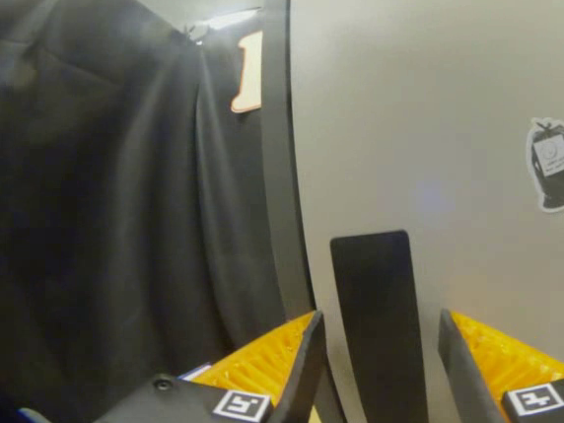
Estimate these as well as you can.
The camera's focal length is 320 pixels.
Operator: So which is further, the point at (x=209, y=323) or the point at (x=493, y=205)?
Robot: the point at (x=209, y=323)
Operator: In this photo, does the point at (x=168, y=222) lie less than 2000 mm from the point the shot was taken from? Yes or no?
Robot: yes
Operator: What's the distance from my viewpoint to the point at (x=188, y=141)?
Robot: 887 mm
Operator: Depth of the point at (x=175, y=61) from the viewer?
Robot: 825 mm
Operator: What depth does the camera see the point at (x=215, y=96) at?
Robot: 874 mm
